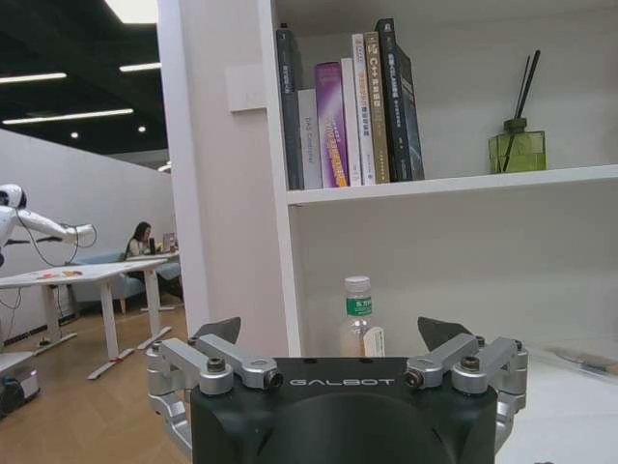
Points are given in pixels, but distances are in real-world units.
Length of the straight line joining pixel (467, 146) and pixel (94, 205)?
about 538.6 centimeters

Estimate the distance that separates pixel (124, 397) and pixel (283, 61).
about 248.2 centimeters

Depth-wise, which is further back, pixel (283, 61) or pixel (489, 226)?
pixel (489, 226)

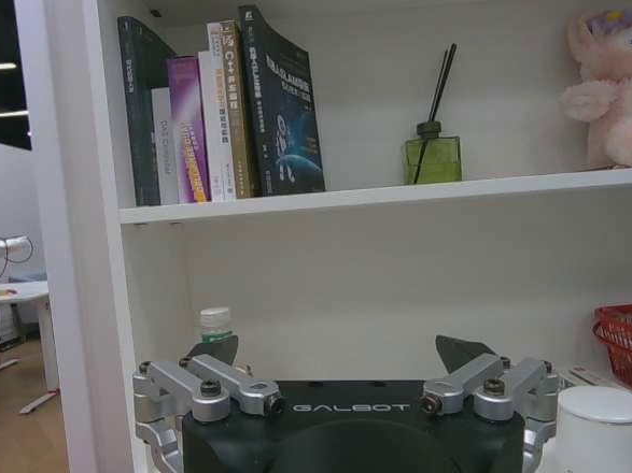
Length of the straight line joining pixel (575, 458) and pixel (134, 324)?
about 52.3 centimeters

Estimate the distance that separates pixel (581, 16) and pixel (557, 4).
about 4.6 centimeters

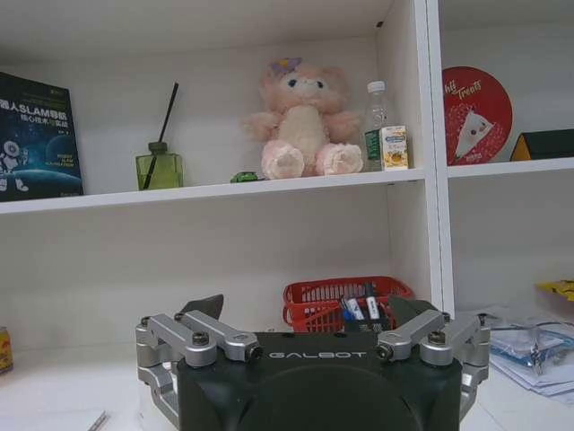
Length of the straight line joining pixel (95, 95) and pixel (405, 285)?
about 80.7 centimeters

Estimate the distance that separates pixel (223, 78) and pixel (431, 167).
about 50.1 centimeters

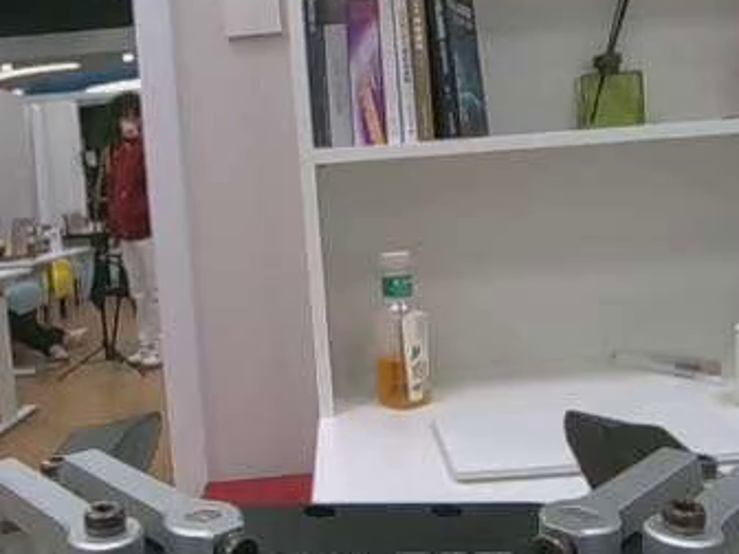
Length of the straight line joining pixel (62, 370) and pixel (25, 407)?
about 96.2 centimeters

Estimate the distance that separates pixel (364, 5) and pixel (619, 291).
about 59.1 centimeters

